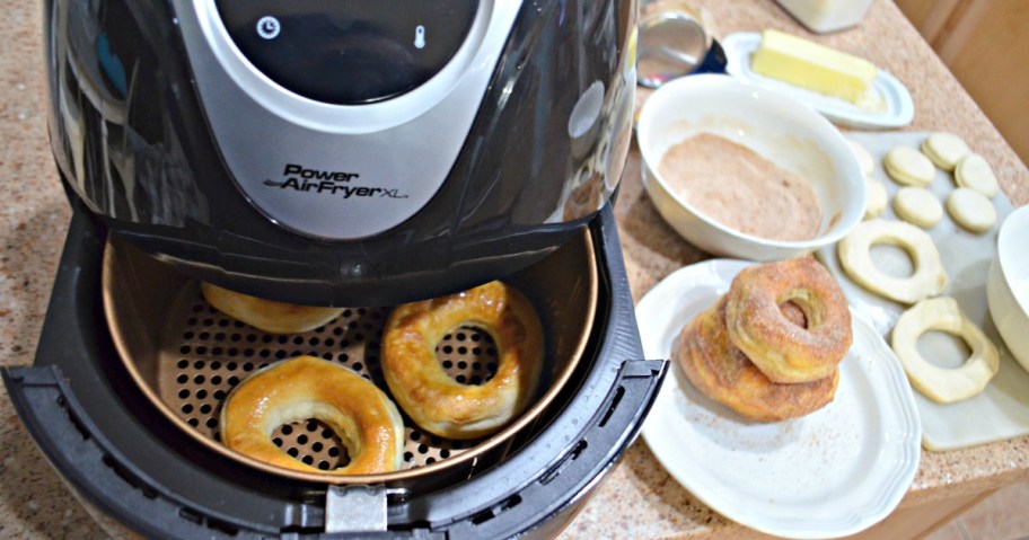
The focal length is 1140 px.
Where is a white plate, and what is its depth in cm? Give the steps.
Pixel: (819, 102)
Opposite edges: (727, 56), (912, 117)
Span in pixels = sqrt((912 - 727)**2 + (117 - 56)**2) = 195 px
Real span ~ 15.8 cm
Distance = focal length * real span / span in pixels = 1140 * 15.8 / 195 = 92.4 cm
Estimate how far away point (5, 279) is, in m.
0.68
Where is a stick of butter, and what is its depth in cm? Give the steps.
Pixel: (814, 67)
Opposite edges: (757, 49), (871, 85)
Span in pixels = sqrt((871 - 757)**2 + (85 - 49)**2) = 120 px
Real span ~ 9.6 cm
Distance = focal length * real span / span in pixels = 1140 * 9.6 / 120 = 91.2 cm
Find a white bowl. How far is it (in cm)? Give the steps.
Pixel: (763, 138)
Opposite edges: (641, 113), (862, 205)
Span in pixels = sqrt((862 - 641)**2 + (205 - 113)**2) = 239 px
Real span ~ 17.2 cm
Distance = focal length * real span / span in pixels = 1140 * 17.2 / 239 = 82.0 cm
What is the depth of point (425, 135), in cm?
51.7
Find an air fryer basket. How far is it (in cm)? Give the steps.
Pixel: (231, 351)
Opposite edges: (120, 354), (577, 357)
Span in pixels = sqrt((577 - 120)**2 + (357 - 354)**2) = 457 px
Real span ~ 24.9 cm
Distance = focal length * real span / span in pixels = 1140 * 24.9 / 457 = 62.1 cm
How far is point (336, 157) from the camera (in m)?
0.51
